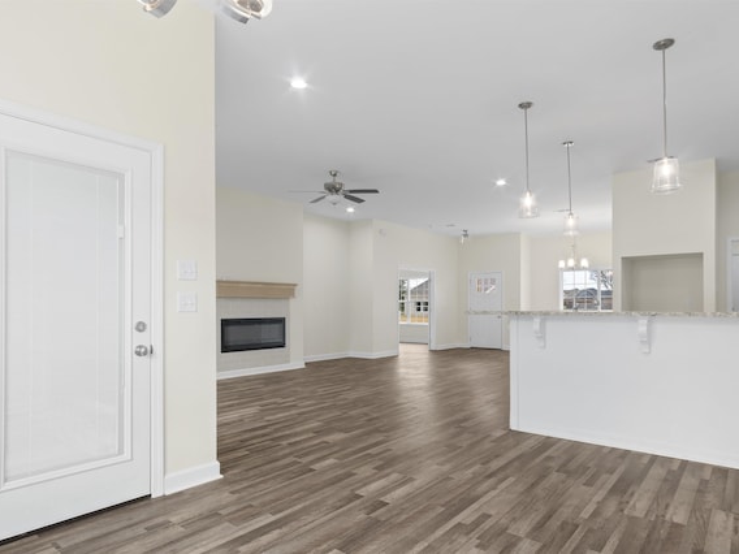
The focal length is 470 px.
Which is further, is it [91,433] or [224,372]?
[224,372]

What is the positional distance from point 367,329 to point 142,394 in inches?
282

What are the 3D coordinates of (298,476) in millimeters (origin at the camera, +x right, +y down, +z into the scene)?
(-459, 1301, 3112)

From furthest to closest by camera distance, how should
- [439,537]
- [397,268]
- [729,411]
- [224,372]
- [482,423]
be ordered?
[397,268], [224,372], [482,423], [729,411], [439,537]

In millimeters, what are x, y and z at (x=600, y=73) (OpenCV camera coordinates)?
(1764, -1554, 3561)

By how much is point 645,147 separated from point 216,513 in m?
5.42

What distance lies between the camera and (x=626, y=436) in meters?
3.68

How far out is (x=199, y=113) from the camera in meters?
3.05

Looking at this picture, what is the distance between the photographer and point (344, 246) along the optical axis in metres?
9.94

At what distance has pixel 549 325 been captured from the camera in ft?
13.7

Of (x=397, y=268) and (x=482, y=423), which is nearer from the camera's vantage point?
(x=482, y=423)

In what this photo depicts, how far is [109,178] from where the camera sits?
2.66 m

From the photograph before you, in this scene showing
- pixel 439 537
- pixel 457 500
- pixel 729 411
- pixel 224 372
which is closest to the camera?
pixel 439 537

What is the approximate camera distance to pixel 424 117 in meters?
4.47

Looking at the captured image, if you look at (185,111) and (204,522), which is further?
(185,111)

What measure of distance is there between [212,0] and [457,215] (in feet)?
22.2

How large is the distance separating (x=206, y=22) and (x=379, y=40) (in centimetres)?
111

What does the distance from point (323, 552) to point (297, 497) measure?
2.10 ft

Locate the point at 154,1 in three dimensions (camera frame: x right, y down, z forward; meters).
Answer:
(-0.78, -0.99, 1.74)

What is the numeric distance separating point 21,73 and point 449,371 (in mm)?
6811

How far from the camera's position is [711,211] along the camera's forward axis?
5497mm

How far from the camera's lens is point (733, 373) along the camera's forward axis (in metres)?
3.29

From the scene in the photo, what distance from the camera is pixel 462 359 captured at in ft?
31.1
